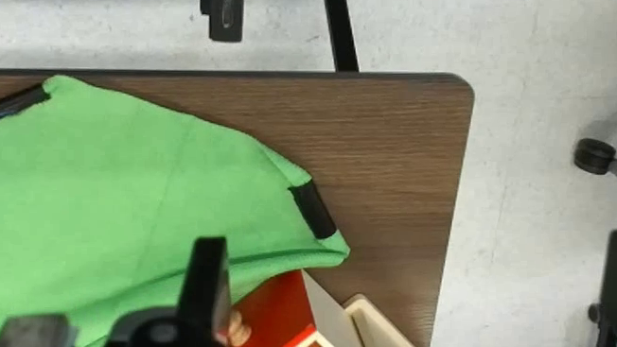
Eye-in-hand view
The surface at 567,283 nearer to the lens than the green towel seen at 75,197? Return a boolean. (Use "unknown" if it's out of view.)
false
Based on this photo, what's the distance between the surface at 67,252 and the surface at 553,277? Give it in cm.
Approximately 120.5 centimeters.
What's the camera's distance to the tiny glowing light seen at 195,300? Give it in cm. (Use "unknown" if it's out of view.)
unknown
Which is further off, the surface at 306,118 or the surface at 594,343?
That's the surface at 594,343.
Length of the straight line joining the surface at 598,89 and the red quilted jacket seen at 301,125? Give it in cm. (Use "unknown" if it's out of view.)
unknown
